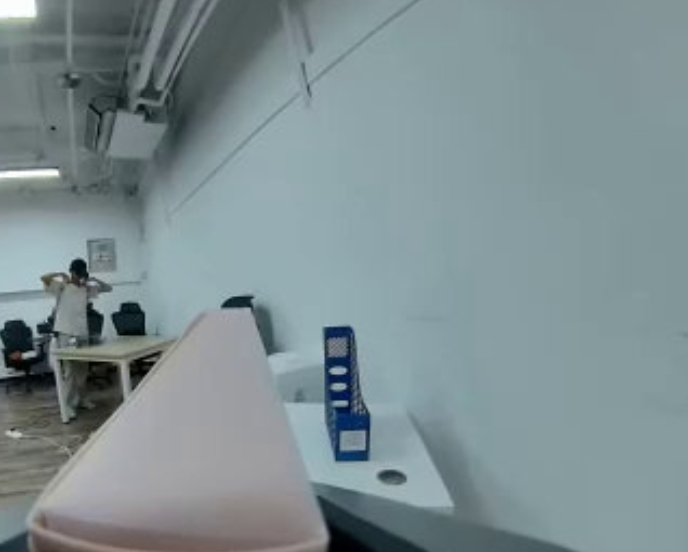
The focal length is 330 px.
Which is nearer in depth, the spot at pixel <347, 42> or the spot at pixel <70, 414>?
spot at pixel <347, 42>
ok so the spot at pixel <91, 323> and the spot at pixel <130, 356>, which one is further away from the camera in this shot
spot at pixel <91, 323>
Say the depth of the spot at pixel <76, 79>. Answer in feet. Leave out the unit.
5.6
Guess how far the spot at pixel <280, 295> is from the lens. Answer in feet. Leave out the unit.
6.0
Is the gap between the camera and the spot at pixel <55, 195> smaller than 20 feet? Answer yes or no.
Yes.
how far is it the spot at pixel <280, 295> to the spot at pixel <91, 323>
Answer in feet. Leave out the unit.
10.6
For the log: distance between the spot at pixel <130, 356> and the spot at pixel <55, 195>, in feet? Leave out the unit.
12.5
